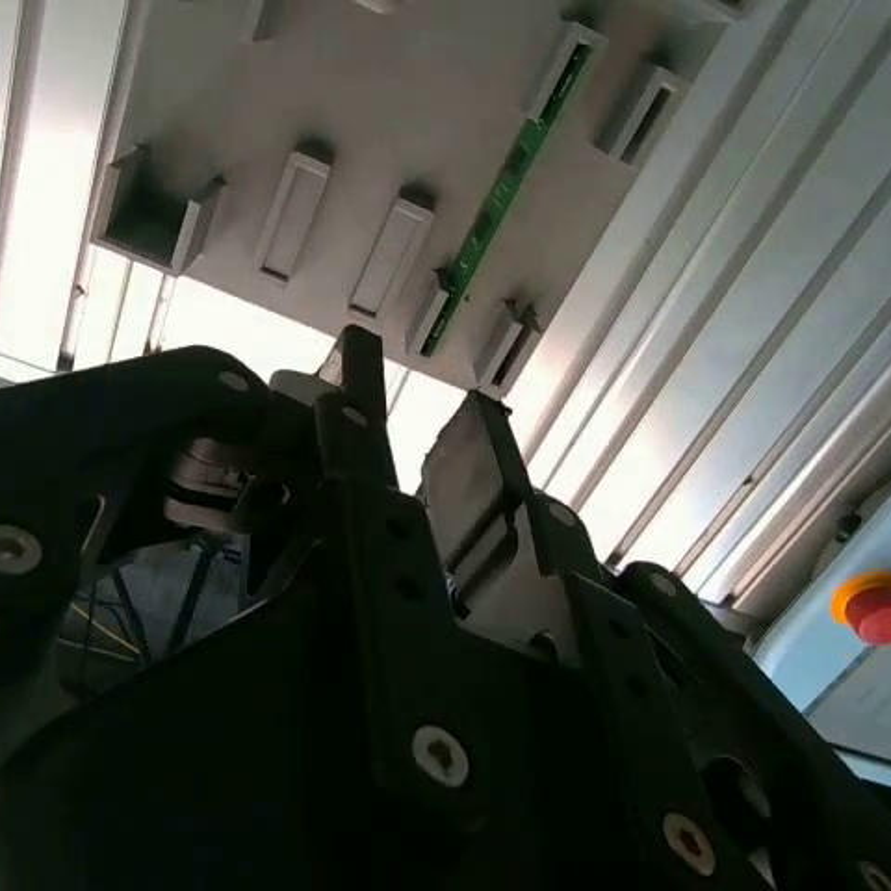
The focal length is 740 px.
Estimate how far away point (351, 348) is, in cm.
14.6
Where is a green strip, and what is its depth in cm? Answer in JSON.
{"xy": [529, 140], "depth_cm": 28.8}
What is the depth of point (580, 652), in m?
0.09
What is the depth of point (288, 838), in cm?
6.1
